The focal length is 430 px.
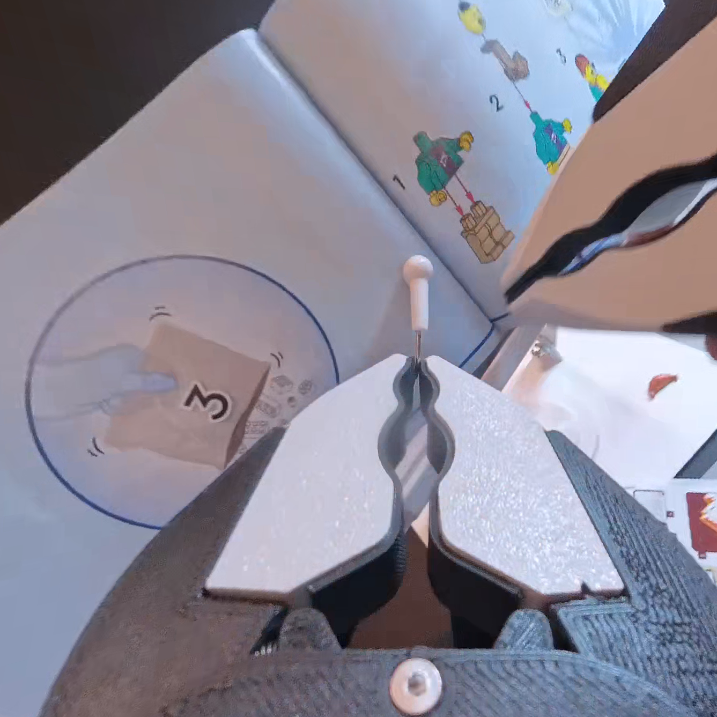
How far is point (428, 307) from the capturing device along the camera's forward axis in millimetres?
152

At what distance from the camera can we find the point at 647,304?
0.340 feet

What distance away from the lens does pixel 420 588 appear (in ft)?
0.965

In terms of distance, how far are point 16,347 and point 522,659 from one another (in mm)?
147

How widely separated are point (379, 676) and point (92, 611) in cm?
14.3

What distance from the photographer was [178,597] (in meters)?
0.064

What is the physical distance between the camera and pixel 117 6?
136 mm

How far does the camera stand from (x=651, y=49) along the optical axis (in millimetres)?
100

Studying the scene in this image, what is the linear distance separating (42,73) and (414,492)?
164 mm

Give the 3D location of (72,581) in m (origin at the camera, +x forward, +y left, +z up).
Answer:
(0.148, 0.088, -0.073)

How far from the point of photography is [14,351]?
0.445ft

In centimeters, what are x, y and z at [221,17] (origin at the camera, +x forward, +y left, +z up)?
(14.0, 3.6, 9.6)

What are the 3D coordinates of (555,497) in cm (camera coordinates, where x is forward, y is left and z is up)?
(7.3, -3.7, -2.6)

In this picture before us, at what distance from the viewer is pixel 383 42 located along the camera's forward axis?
0.466ft

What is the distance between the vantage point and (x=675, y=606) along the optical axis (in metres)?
0.053
